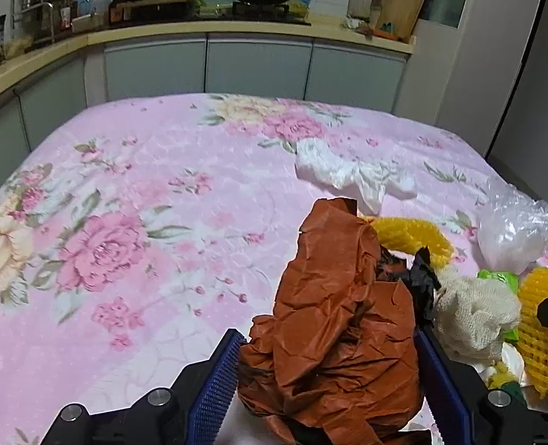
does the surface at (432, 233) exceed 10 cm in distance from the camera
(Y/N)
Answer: Y
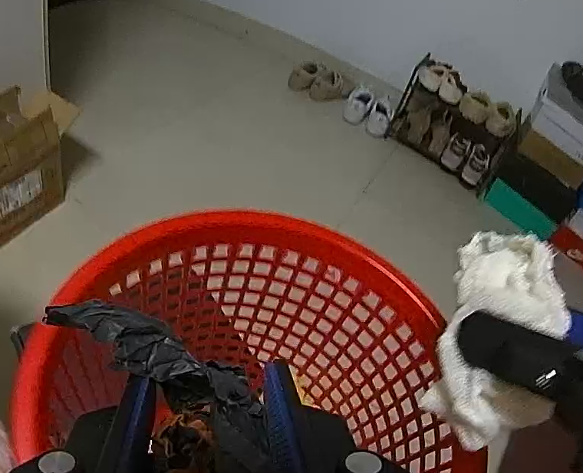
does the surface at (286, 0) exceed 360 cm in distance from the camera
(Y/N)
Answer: N
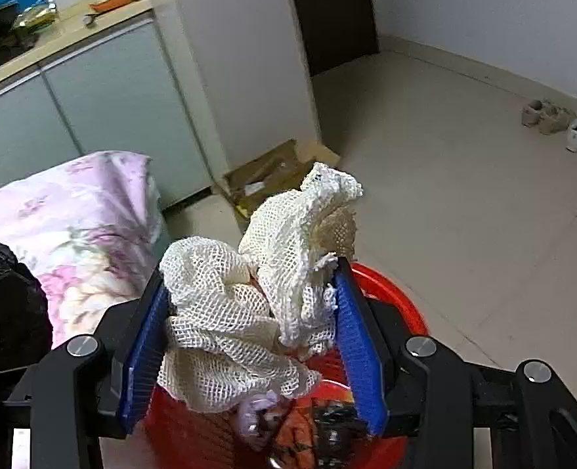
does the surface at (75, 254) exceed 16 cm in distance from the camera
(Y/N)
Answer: Y
